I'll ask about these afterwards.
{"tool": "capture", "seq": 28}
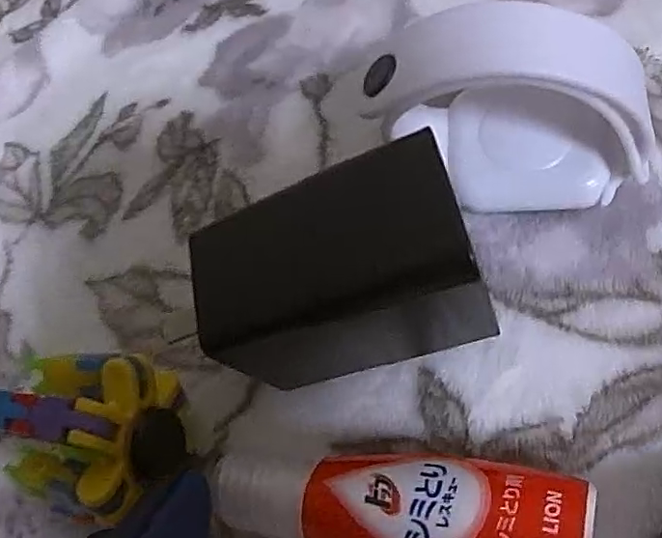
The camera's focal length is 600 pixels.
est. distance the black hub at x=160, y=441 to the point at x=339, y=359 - 4 centimetres
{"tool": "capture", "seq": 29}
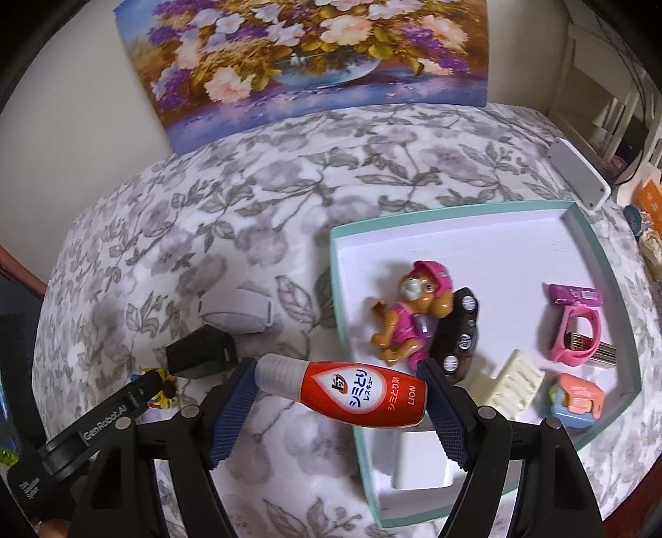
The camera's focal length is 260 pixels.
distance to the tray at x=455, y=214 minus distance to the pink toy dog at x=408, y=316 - 3 centimetres
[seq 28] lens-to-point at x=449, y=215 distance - 9 centimetres
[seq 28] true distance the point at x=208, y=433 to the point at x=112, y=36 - 16 centimetres
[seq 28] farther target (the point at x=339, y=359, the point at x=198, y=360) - the point at x=198, y=360
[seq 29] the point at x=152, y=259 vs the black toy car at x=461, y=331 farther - the point at x=152, y=259
